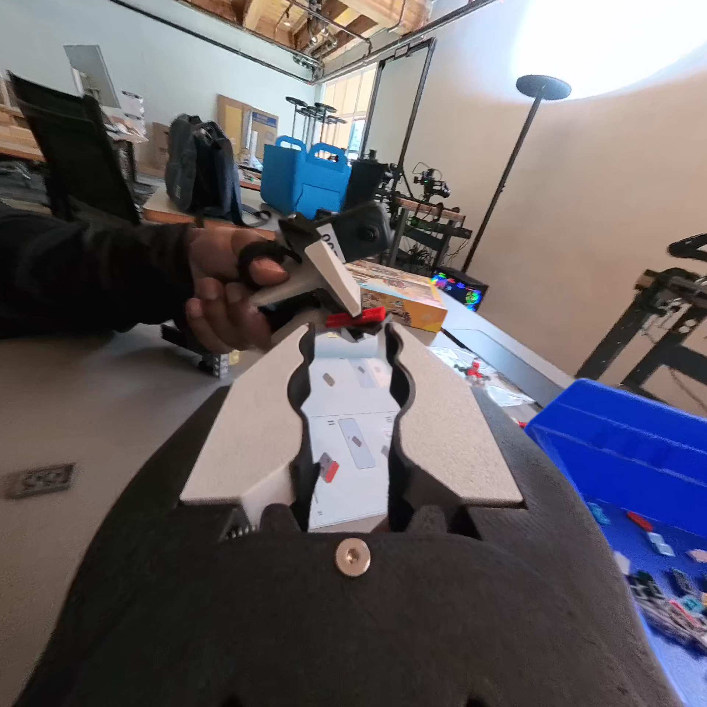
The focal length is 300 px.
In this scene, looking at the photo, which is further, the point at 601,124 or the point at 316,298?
the point at 601,124

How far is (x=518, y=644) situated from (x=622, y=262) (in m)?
2.858

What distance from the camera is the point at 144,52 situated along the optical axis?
4844mm

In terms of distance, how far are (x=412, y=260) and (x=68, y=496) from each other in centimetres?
310.7

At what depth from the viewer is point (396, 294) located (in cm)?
49.5

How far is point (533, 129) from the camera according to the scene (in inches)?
102.56

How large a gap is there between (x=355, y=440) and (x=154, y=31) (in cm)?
767.9

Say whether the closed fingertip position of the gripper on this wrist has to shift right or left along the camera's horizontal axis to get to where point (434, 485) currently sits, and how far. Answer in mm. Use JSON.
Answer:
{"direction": "right", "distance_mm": 20}

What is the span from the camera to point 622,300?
2.094 m

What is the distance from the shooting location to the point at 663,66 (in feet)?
6.152

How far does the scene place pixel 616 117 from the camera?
2.094m

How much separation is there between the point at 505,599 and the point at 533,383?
467 mm

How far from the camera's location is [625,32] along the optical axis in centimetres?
202.7

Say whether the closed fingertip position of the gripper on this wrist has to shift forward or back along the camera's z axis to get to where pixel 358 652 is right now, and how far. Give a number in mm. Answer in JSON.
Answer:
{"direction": "back", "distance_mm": 112}

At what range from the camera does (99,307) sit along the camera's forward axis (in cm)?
26.6

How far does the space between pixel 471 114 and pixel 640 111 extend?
1.641m

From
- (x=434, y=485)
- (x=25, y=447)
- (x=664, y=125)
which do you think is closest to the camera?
(x=434, y=485)

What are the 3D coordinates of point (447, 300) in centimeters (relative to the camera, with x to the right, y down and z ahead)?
(22.6, -12.7, 71.5)

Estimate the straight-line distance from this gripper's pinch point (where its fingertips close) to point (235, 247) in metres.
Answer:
0.129

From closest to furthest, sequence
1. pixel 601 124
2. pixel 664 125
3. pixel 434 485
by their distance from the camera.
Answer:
pixel 434 485
pixel 664 125
pixel 601 124

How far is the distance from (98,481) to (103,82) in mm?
4090

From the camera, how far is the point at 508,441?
0.254 feet

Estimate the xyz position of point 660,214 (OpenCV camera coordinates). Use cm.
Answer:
(197.7, -89.6, 191.1)

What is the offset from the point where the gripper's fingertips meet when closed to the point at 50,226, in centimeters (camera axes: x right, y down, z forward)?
(-26.7, -9.8, 11.0)

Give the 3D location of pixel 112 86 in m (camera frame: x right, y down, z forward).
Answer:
(-2.147, -2.373, 2.639)

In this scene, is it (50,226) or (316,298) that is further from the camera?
(50,226)

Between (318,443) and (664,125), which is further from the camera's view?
(664,125)
